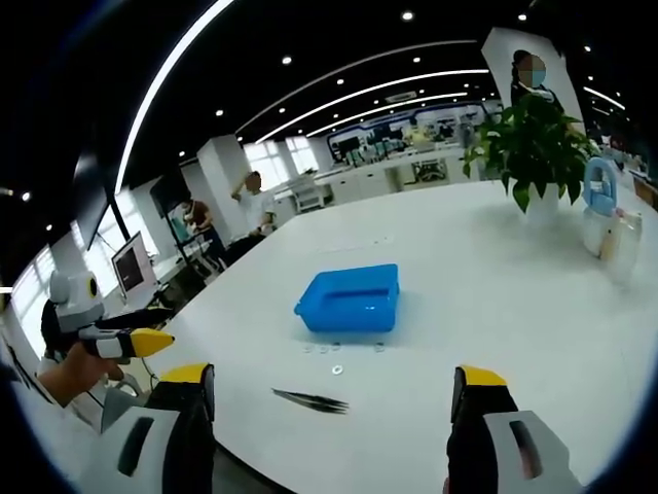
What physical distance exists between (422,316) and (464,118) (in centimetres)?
593.9

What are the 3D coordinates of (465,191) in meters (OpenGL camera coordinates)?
(0.565, 0.296, -0.761)

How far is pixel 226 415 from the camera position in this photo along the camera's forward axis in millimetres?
253

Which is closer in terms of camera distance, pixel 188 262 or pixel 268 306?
pixel 268 306

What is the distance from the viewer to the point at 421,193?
2.980 feet

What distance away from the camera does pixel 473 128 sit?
212.9 centimetres

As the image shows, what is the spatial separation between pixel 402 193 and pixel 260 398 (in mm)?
1018

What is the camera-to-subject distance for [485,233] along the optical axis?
17.85 inches

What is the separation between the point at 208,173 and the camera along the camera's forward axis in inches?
134.58

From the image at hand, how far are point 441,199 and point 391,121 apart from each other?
5.097 m

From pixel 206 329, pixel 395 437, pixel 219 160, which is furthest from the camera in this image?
pixel 219 160

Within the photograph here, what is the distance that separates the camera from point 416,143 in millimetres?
3775

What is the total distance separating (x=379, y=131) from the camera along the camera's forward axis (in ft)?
14.946

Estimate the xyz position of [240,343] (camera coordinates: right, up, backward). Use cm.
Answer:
(-19.7, -17.5, -41.5)

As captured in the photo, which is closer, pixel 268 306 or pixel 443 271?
pixel 443 271

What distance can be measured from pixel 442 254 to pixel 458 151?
2473 millimetres

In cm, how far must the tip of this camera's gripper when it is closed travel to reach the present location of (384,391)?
16.0

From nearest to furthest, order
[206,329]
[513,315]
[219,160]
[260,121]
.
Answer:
[513,315] → [206,329] → [219,160] → [260,121]

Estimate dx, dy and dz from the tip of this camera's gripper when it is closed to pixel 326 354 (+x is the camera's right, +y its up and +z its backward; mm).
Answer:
(-13, -85, -198)

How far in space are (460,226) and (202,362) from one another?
2.427 ft

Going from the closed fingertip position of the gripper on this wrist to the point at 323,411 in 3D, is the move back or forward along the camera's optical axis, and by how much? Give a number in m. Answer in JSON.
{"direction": "forward", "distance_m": 0.108}

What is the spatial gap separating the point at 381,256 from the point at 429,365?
1.083 feet

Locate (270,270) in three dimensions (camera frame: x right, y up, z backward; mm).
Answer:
(-204, -28, -710)

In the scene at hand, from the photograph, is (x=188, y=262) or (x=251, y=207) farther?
(x=251, y=207)

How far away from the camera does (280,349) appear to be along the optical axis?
364 millimetres

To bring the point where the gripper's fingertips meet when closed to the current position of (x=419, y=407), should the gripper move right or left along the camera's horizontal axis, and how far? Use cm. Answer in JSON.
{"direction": "right", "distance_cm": 9.8}

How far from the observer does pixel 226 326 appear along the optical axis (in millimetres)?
487
